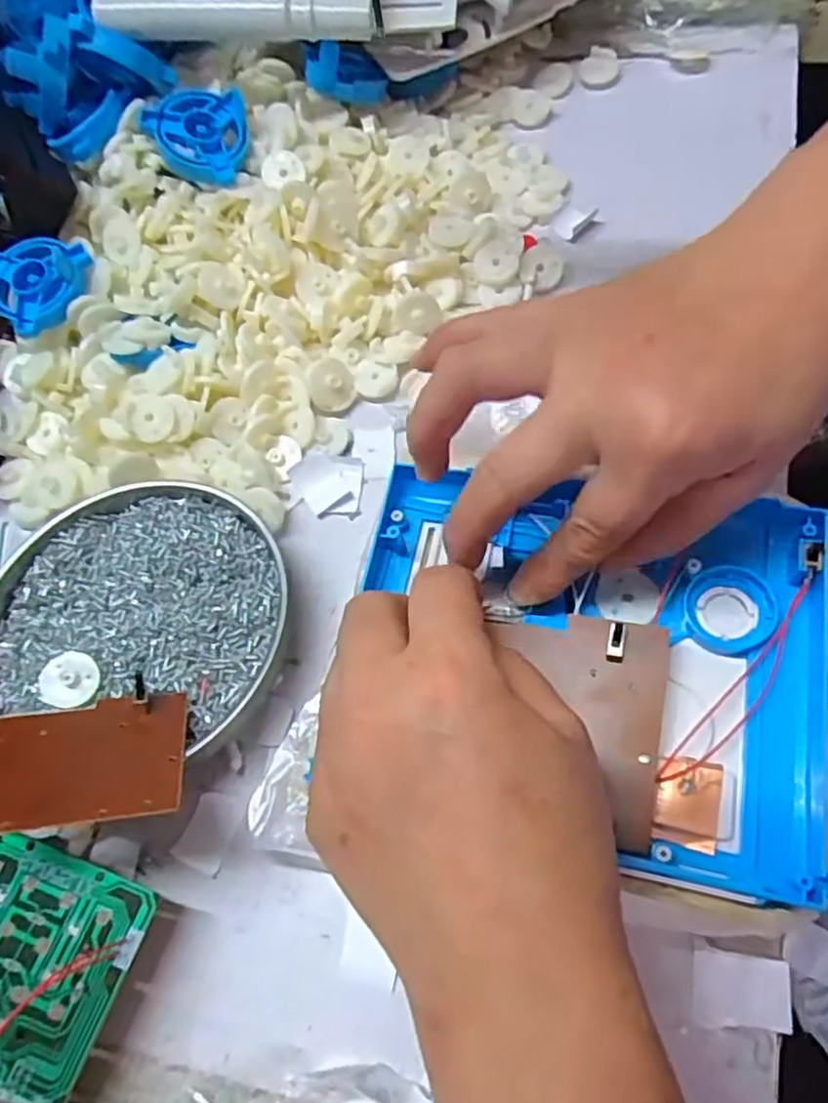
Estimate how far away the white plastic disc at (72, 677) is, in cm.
29.7
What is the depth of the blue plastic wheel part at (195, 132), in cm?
37.5
